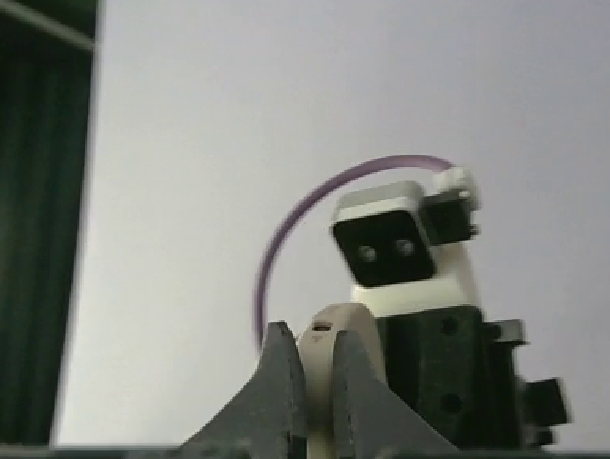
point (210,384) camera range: 32.7 in.
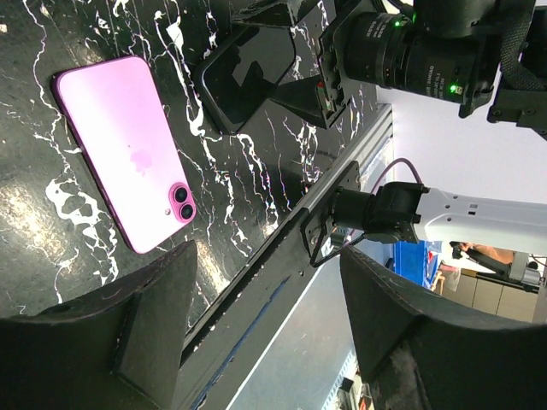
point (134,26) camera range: 9.7 in.
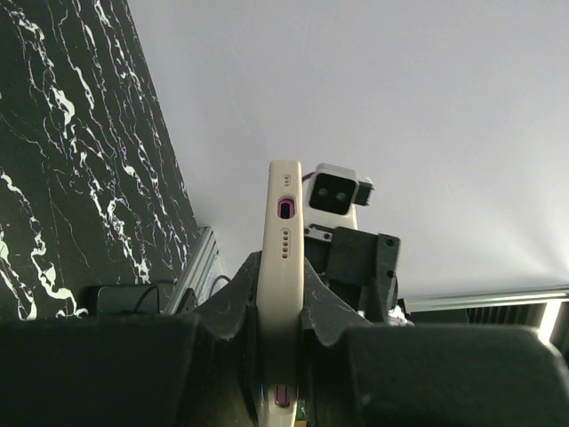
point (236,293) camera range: 3.8 in.
